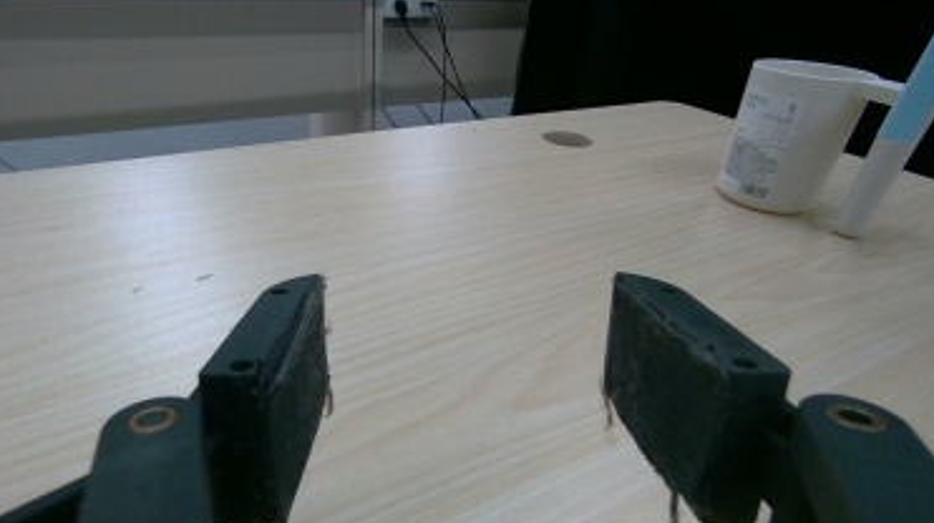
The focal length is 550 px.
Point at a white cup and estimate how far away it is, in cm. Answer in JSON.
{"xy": [804, 99], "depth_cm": 35.5}
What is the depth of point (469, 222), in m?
0.365
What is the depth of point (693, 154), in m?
0.513
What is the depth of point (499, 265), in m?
0.318
